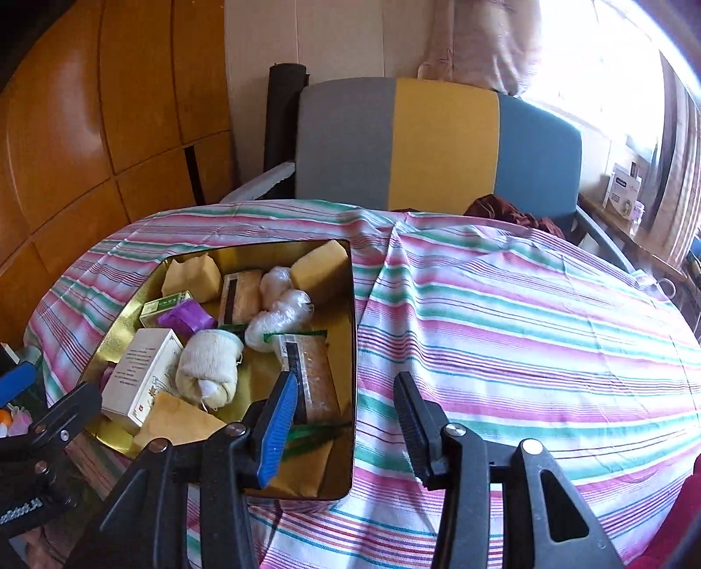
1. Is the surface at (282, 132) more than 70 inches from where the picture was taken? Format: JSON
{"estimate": false}
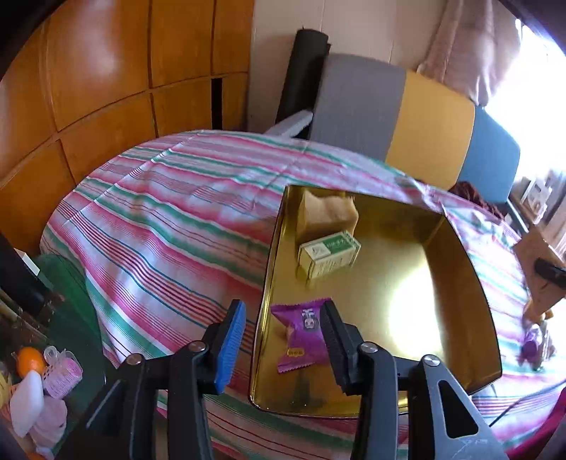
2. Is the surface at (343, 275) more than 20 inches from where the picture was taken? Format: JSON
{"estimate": false}
